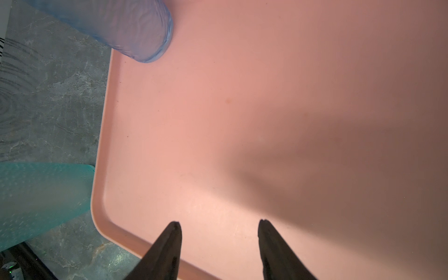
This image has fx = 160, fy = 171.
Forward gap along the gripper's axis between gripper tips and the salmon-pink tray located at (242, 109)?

7.9 cm from the fingertips.

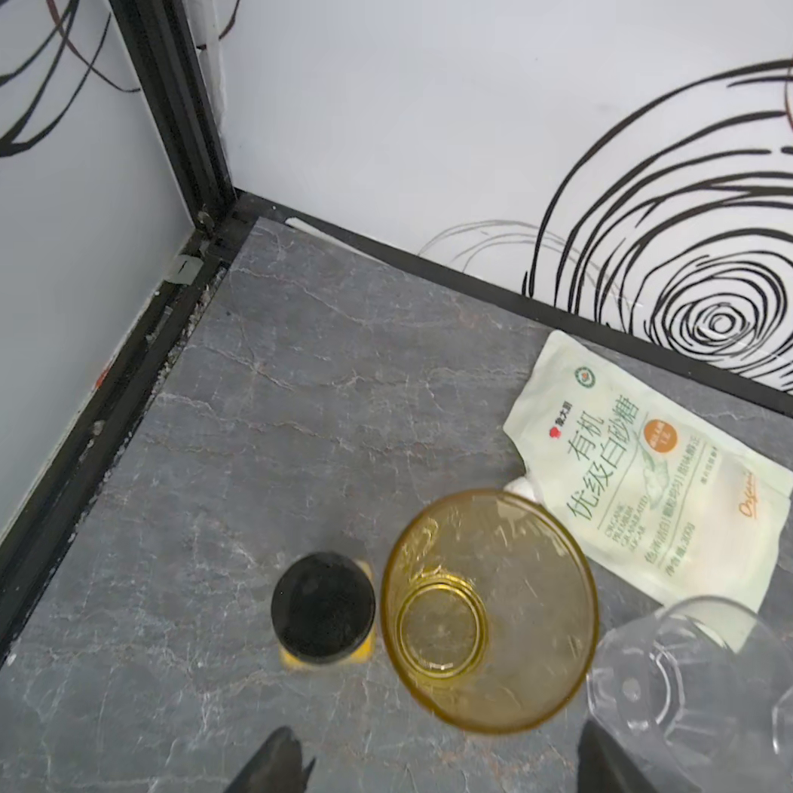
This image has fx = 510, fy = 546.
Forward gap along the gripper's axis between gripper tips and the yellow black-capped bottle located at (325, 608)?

10.1 cm from the fingertips.

